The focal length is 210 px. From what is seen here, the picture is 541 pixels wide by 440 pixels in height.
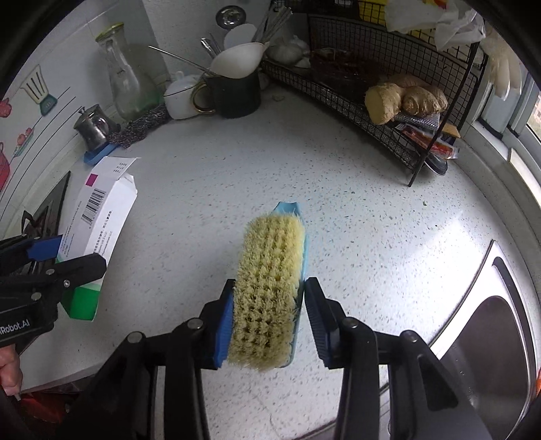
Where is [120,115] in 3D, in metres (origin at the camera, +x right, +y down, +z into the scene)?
(-0.330, -0.249, 0.307)

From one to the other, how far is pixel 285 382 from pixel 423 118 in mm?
315

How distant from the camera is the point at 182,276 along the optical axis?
7.18 inches

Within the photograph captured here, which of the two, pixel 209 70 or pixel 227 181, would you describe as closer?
pixel 227 181

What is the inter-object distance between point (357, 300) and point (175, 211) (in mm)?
208

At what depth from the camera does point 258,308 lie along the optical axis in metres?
0.089

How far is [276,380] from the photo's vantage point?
0.440 feet

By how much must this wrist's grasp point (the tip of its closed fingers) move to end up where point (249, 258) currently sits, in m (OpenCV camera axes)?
(-0.013, -0.022, -0.026)

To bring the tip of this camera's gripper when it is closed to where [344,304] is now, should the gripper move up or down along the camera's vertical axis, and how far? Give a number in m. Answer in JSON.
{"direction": "down", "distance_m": 0.025}

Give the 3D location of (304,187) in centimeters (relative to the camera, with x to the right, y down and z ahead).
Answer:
(3.4, -4.5, 21.2)

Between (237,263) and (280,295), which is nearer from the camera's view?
(280,295)

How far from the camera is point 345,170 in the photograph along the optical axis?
217 mm

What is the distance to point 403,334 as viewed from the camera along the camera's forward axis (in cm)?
6.1

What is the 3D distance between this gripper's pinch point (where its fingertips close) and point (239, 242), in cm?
7.4

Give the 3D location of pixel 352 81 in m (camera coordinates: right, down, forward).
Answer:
(0.122, -0.225, 0.234)

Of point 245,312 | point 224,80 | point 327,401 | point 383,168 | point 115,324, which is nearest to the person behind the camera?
point 245,312

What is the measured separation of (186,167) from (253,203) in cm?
11.6

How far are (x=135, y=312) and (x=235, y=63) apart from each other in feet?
1.047

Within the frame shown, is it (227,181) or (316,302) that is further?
(227,181)

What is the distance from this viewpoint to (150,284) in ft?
0.596

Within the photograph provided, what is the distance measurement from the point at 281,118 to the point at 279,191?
0.139 meters

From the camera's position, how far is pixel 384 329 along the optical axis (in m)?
0.142

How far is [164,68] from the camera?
0.317 m

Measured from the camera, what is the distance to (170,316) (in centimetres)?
16.5

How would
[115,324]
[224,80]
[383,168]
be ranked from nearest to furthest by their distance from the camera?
[115,324]
[383,168]
[224,80]

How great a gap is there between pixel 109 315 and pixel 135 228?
0.375ft

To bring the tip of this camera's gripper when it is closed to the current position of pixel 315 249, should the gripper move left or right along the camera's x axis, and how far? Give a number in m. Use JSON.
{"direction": "right", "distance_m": 0.039}
